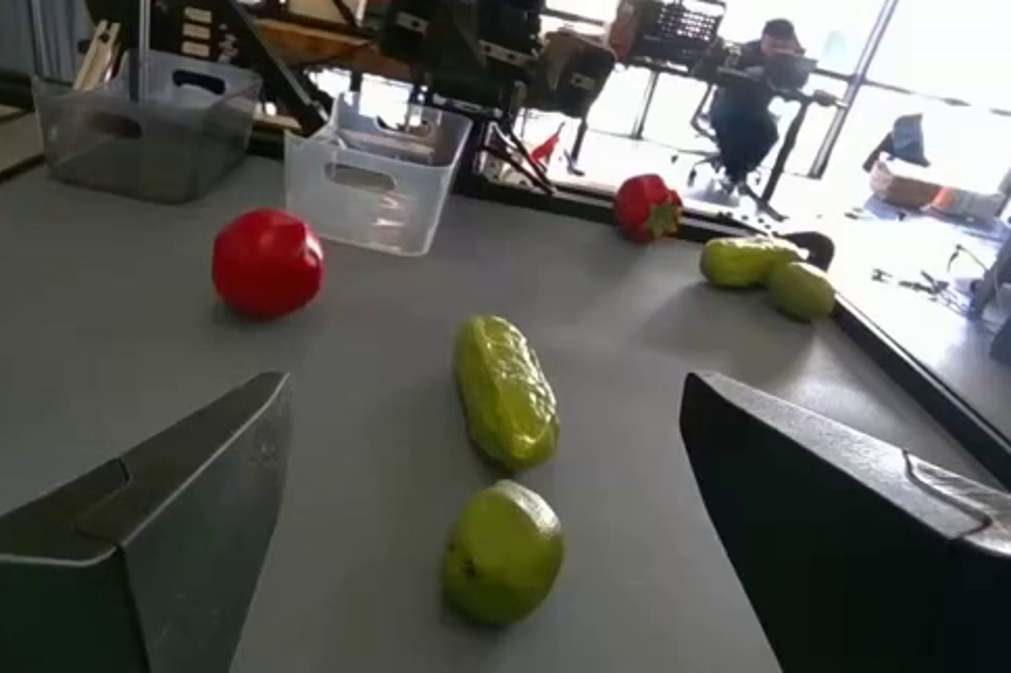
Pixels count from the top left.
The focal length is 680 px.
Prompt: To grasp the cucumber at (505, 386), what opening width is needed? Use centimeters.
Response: 4.7 centimeters

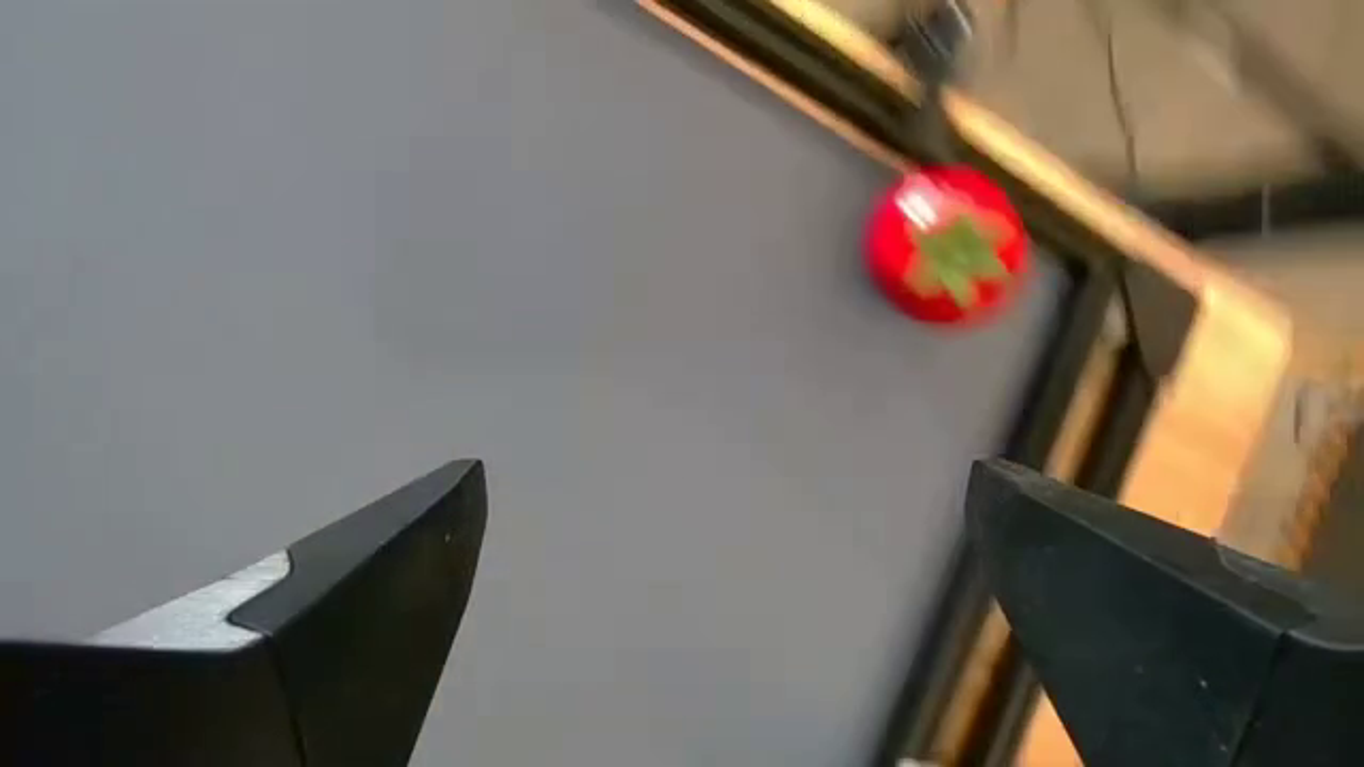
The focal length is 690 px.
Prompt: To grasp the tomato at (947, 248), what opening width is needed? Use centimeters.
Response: 7.6 centimeters

